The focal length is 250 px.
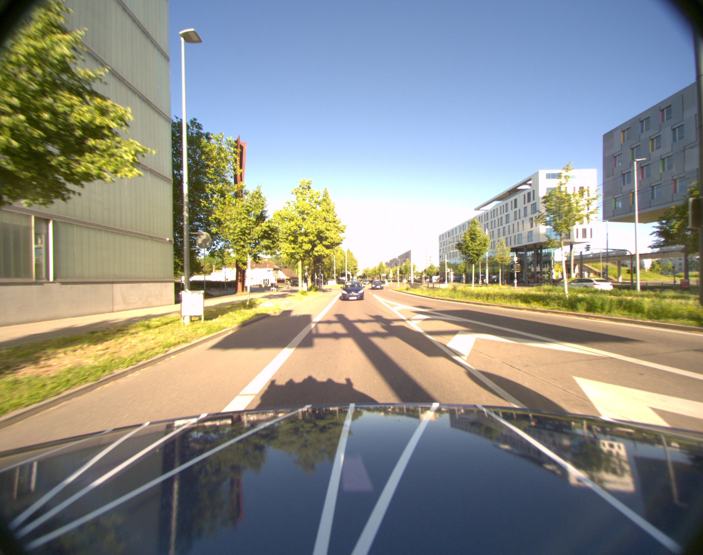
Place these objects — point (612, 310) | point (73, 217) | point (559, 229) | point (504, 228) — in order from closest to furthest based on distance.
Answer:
point (612, 310) < point (73, 217) < point (559, 229) < point (504, 228)

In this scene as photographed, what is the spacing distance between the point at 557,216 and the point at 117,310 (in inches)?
867

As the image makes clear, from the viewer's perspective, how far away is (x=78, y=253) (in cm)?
978

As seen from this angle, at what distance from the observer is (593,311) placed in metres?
8.67

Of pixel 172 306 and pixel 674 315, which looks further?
pixel 172 306

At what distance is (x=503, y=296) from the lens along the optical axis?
1485 centimetres

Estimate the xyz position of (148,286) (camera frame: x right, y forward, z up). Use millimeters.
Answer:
(-10710, 12915, -345)

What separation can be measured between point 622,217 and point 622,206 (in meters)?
1.91

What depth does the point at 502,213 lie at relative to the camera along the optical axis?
256 ft

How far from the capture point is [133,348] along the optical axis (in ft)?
20.1

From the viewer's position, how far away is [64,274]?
928 cm

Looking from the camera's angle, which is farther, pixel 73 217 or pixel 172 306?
pixel 172 306

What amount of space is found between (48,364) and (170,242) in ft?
36.9

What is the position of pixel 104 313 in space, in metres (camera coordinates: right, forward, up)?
(-10.71, 10.64, -1.41)

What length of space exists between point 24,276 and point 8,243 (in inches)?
44.0

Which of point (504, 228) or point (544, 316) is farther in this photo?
point (504, 228)

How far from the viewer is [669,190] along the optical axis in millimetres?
36503

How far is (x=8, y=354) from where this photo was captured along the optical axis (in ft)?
18.0

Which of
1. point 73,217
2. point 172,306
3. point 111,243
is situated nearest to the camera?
point 73,217

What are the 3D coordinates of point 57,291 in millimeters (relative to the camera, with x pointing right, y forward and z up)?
(-10746, 8969, -430)

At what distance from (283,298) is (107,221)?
13.2 metres

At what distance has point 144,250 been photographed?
1278 cm

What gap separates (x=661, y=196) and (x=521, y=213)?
31.6m
